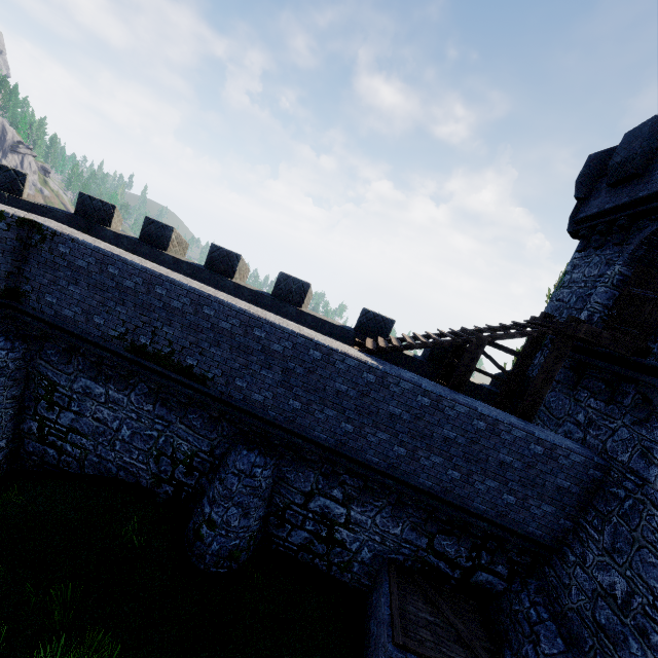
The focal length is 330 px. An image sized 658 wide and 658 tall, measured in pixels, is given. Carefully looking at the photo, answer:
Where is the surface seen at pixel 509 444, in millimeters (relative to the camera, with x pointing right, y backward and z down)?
(4563, -8320, 2925)

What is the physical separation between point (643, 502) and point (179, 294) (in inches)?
468

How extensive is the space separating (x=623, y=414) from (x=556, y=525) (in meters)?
3.29

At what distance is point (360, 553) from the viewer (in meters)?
9.73

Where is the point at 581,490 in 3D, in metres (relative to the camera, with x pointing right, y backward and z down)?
(6.32, -8.23, 4.05)

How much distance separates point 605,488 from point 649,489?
1.09 metres

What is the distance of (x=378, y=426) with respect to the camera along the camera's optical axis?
870 centimetres

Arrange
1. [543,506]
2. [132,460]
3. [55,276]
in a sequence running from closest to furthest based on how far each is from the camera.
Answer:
1. [543,506]
2. [55,276]
3. [132,460]

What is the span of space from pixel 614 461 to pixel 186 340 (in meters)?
11.3

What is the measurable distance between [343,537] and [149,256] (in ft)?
40.4

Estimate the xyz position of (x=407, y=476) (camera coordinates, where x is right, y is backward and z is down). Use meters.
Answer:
(2.09, -8.75, 3.92)

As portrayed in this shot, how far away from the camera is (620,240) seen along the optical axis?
10.9 m

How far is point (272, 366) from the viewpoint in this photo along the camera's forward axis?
8844 mm

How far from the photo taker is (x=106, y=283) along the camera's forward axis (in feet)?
30.1

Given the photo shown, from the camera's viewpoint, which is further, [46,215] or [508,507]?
[46,215]

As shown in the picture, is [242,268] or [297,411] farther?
[242,268]

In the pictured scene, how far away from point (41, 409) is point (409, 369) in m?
12.4

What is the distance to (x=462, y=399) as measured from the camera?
856cm

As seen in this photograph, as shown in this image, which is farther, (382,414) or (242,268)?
(242,268)

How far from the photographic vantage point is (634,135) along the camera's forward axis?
11.0 meters

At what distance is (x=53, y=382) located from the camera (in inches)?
407

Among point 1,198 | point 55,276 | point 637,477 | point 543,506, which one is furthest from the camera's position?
point 1,198

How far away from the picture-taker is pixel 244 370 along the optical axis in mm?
8969
